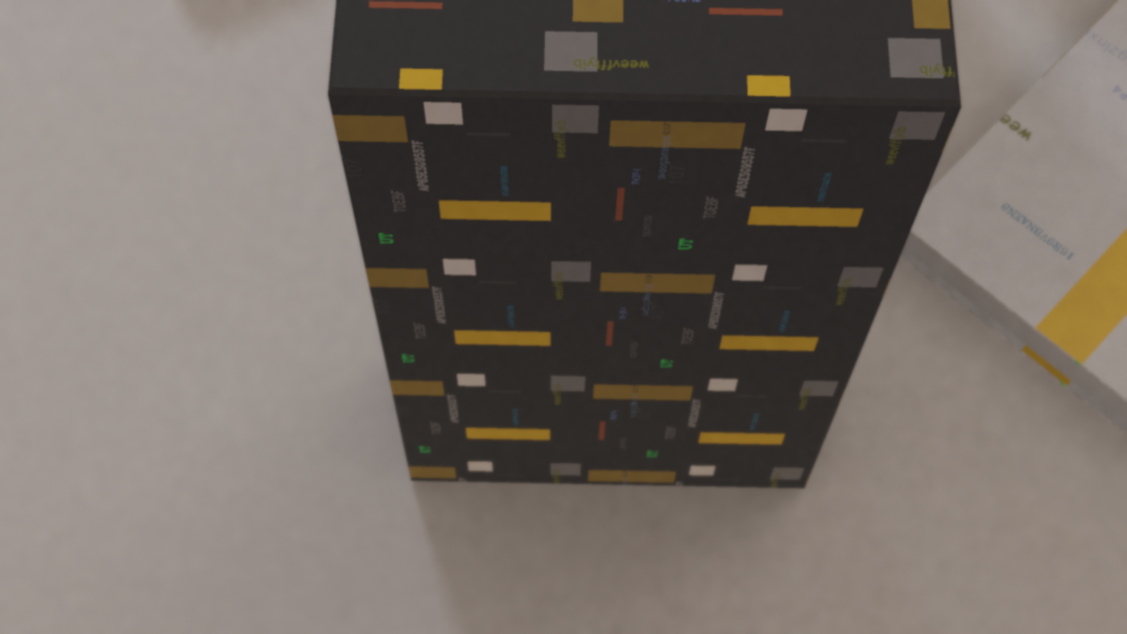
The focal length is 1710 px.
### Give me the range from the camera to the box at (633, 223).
around 0.289m

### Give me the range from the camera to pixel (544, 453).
around 0.391m

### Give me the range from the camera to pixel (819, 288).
around 0.311m

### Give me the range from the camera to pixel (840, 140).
around 0.264m

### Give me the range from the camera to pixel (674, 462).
around 0.395m

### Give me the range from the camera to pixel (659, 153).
around 0.268m

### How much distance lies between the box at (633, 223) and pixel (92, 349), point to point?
around 0.188m

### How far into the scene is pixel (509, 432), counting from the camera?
around 0.379m

